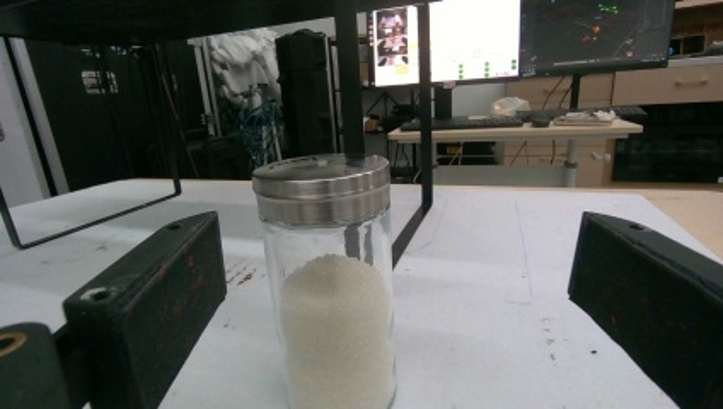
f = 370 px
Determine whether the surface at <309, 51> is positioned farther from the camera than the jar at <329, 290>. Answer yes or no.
Yes.
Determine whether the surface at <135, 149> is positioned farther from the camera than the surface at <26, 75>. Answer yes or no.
Yes.
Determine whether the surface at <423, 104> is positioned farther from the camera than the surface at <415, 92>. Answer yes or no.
No.
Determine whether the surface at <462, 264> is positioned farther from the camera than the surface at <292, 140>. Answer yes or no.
No.
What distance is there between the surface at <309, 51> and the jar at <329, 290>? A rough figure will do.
About 250 centimetres, straight-line.
